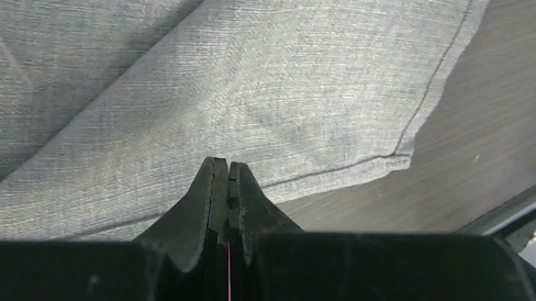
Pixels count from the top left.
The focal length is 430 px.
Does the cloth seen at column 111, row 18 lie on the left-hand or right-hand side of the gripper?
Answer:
The side of the gripper that the cloth seen at column 111, row 18 is on is the left.
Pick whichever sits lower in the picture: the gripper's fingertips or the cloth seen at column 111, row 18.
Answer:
In the picture, the gripper's fingertips appear lower than the cloth seen at column 111, row 18.
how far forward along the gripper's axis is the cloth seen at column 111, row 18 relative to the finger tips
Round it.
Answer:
For the fingertips to be even with the cloth seen at column 111, row 18, the arm must advance 1 inch.
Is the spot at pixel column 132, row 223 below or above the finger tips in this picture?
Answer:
The spot at pixel column 132, row 223 appears below the finger tips in the picture.
